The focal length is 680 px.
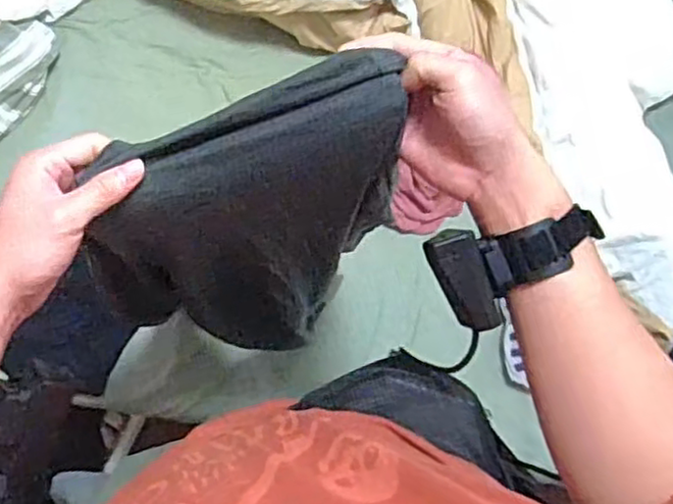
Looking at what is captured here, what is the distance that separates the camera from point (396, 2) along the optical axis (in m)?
1.217

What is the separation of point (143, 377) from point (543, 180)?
79.5 cm

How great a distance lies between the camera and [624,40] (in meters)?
1.309

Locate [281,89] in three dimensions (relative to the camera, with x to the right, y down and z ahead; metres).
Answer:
(-0.037, -0.108, 0.444)

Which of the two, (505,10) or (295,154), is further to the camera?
(505,10)

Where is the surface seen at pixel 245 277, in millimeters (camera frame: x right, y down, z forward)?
(-89, 24, 660)

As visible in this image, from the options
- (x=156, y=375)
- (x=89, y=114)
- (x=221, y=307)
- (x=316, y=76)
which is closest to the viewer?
(x=316, y=76)

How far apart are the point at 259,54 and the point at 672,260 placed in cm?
79.0

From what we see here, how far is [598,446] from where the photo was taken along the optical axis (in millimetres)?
466

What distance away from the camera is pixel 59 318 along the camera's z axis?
1008mm

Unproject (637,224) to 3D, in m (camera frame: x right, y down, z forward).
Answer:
(0.482, -0.050, 1.165)

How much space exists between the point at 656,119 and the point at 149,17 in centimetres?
102.7

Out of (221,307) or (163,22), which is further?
(163,22)

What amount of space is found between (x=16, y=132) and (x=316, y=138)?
0.899 meters

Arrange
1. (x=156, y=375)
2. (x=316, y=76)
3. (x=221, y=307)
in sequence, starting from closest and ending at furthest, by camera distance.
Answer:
(x=316, y=76)
(x=221, y=307)
(x=156, y=375)

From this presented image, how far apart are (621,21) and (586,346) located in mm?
1056

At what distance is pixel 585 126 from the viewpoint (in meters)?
1.213

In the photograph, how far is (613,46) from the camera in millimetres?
1297

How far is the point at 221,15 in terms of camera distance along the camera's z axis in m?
1.292

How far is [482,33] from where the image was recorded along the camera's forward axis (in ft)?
4.133

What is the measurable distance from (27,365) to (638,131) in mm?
1055

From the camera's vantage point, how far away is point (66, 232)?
0.420m

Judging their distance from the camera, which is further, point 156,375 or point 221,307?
point 156,375
